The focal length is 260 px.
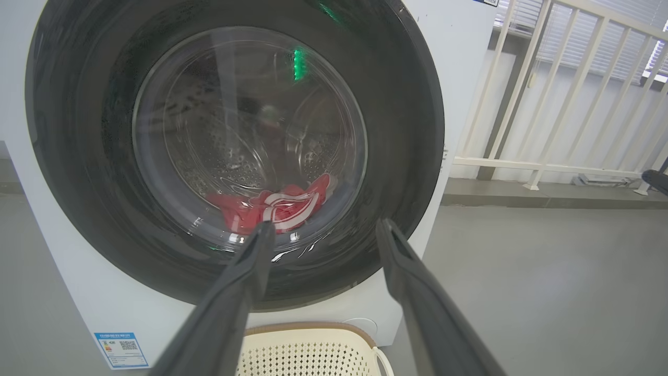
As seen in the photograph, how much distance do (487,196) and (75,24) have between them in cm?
167.9

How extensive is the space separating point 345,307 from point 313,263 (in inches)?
6.35

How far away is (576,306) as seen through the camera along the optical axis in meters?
0.81

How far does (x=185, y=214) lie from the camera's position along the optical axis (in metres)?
0.38

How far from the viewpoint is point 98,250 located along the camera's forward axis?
0.33 meters

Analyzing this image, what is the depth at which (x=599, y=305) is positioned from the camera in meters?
0.83

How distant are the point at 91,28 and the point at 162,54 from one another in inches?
2.43

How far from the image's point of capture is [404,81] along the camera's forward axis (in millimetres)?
288

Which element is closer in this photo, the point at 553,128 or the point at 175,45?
the point at 175,45

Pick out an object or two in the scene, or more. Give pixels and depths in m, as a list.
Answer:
- cream basket (313, 350): 0.514 m
- white railing (548, 105): 1.448 m

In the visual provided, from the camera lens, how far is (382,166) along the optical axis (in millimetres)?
346

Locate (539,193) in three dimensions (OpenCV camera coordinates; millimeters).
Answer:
(1273, -50, 1541)

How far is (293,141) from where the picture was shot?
412 millimetres

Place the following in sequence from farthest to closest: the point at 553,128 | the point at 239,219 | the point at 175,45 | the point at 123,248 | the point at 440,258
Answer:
the point at 553,128
the point at 440,258
the point at 239,219
the point at 123,248
the point at 175,45

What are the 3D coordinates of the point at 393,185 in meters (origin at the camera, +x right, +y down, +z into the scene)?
(0.081, -0.022, 0.353)

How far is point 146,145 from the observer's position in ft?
1.06

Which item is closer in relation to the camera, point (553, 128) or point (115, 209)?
point (115, 209)

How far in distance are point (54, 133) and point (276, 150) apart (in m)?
0.27
